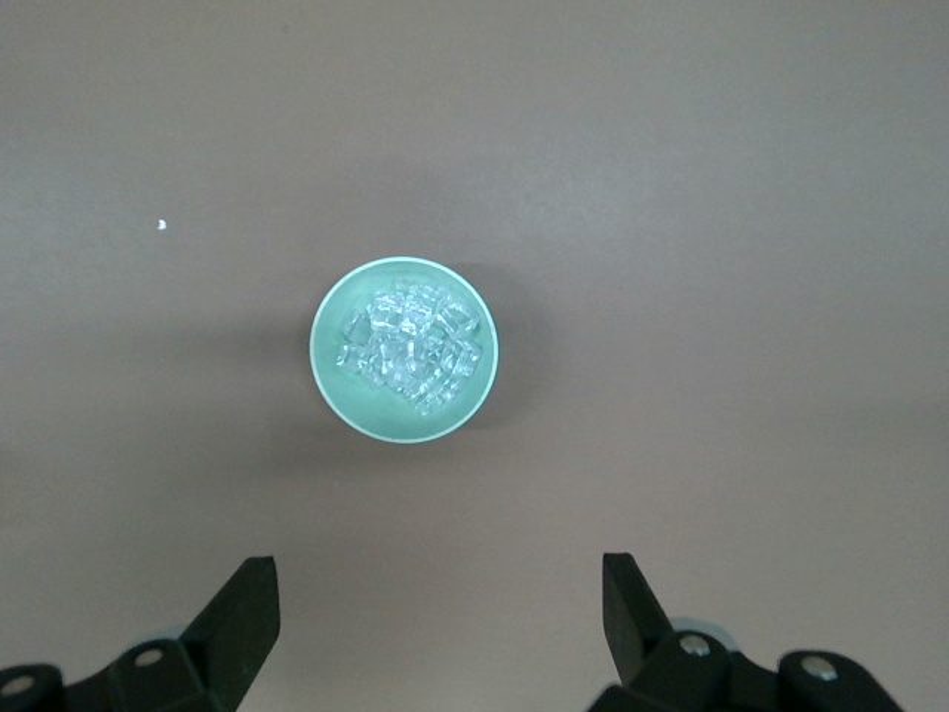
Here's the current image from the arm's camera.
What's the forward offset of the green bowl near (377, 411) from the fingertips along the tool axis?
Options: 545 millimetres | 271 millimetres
271 millimetres
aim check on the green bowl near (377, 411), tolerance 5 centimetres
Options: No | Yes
No
